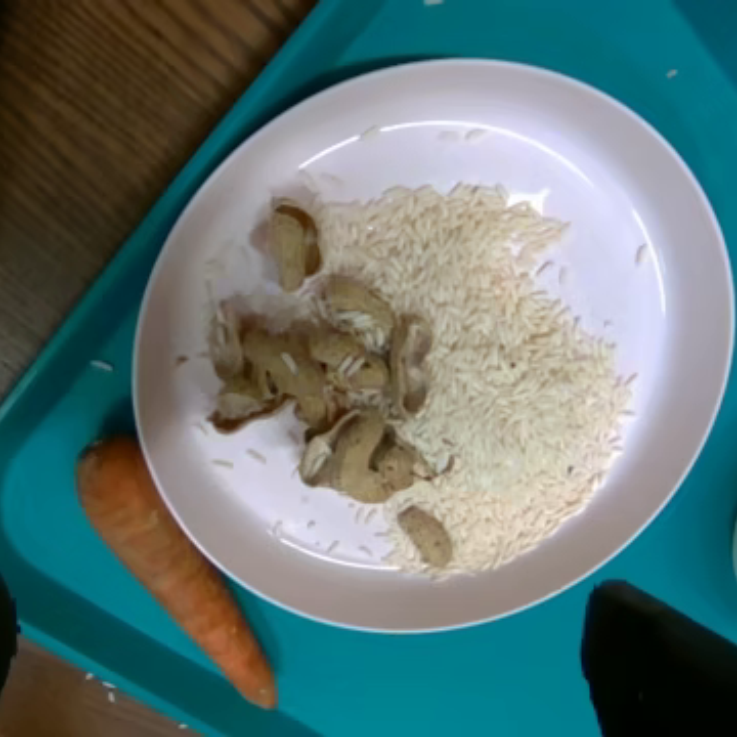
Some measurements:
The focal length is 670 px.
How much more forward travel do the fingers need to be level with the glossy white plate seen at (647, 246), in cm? Estimated 13.5cm.
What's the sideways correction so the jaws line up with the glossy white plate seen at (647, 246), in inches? 4.3in to the right, approximately.
